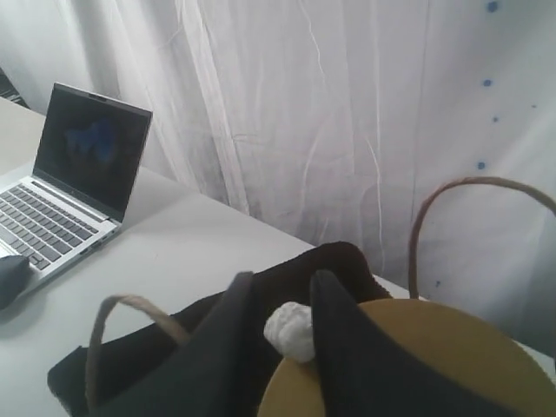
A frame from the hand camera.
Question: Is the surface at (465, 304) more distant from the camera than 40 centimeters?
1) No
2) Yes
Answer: 2) Yes

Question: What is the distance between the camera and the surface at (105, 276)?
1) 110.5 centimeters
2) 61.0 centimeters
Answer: 2) 61.0 centimeters

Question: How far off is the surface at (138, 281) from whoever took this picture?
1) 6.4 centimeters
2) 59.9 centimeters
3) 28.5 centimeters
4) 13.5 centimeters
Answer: 2) 59.9 centimeters

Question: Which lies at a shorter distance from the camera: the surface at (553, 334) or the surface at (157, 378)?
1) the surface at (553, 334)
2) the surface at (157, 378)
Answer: 2) the surface at (157, 378)

